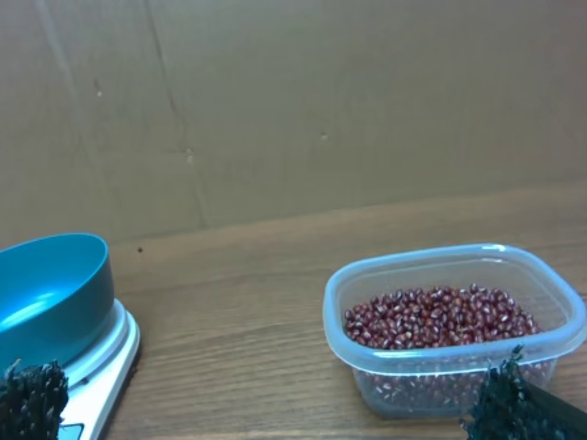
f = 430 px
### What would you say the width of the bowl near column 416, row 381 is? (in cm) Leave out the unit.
15.2

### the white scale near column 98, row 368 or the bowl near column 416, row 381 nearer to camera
bowl

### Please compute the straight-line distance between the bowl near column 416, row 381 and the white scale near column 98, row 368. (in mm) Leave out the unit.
254

